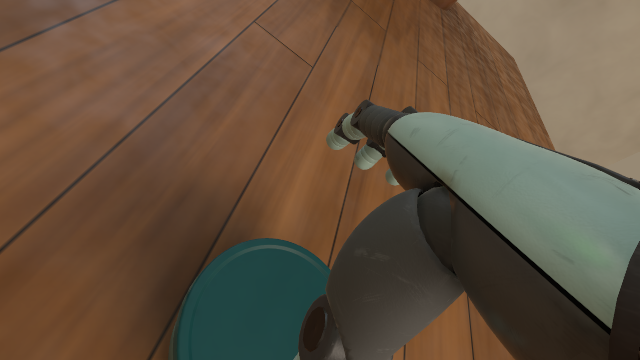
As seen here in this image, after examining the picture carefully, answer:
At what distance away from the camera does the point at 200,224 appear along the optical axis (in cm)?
25.1

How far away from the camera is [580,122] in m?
2.97

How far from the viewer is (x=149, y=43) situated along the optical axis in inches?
12.36

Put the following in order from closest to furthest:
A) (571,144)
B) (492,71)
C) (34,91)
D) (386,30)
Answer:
1. (34,91)
2. (386,30)
3. (492,71)
4. (571,144)

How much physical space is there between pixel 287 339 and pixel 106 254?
12.6 centimetres

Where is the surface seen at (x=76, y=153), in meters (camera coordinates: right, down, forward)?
(-0.170, -0.019, 0.226)

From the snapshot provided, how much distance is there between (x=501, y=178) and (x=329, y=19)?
0.59 metres

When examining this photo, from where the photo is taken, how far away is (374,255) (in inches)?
3.05

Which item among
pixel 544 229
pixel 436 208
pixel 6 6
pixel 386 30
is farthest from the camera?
pixel 386 30

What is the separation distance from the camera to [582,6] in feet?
7.84

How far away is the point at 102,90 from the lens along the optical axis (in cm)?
26.1

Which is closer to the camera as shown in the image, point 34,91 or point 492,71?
point 34,91

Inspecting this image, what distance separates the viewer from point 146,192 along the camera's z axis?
0.786 feet

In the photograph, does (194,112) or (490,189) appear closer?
(490,189)

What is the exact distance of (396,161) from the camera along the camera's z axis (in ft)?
0.34

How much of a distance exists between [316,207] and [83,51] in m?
0.24

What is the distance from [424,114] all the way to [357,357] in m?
0.08

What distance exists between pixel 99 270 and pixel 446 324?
12.96 inches

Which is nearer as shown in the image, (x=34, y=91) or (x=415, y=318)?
(x=415, y=318)

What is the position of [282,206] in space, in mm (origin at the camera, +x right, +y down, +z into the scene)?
(-35, 25, 305)

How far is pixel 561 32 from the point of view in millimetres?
2532

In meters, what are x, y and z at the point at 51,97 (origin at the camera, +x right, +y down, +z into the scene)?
(-0.195, -0.060, 0.235)

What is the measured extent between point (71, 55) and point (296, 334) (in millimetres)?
277
